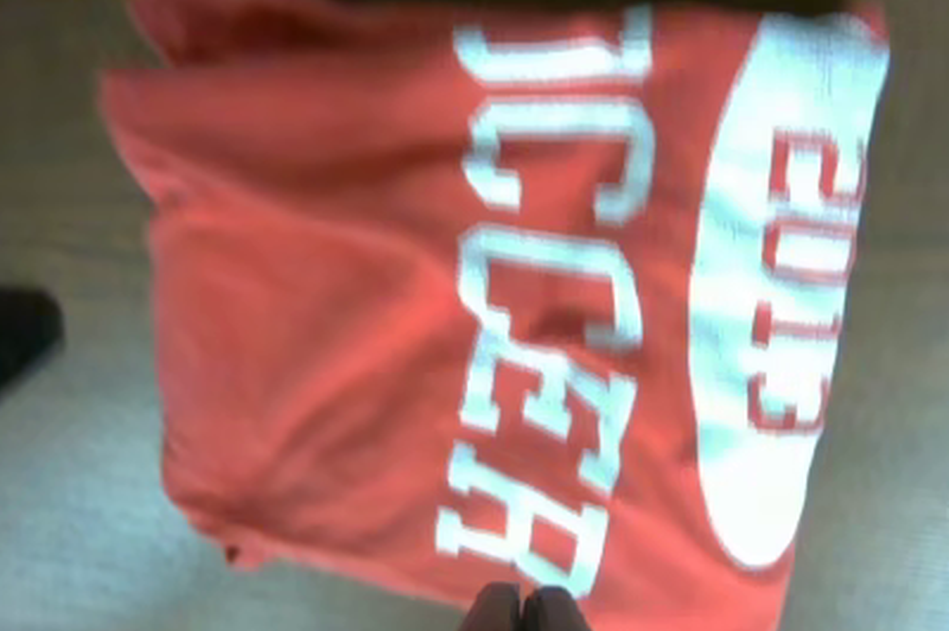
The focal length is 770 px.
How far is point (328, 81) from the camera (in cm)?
20.8
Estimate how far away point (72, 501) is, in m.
0.334
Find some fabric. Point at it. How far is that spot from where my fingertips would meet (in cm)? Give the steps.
Where the fingertips would meet: at (520, 623), depth: about 9.5 cm
Fabric: at (511, 209), depth: about 19.6 cm
Ahead = object depth - fingertip depth = 19.6 - 9.5 = 10.1 cm
Right of the fingertips: about -0.3 cm
Down from the fingertips: about -6.8 cm
Total distance = sqrt(ahead^2 + right^2 + down^2) = sqrt(10.1^2 + (-0.3)^2 + (-6.8)^2) = 12.2 cm
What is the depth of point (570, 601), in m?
0.086
